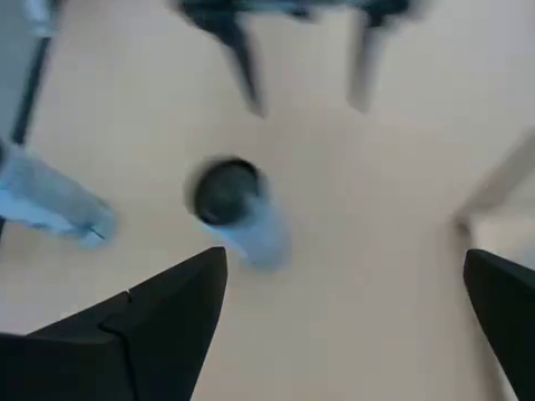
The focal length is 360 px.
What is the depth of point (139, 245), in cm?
40.9
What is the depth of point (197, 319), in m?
0.085
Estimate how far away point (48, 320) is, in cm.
38.0
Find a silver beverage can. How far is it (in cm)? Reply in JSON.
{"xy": [6, 183], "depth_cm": 27.5}
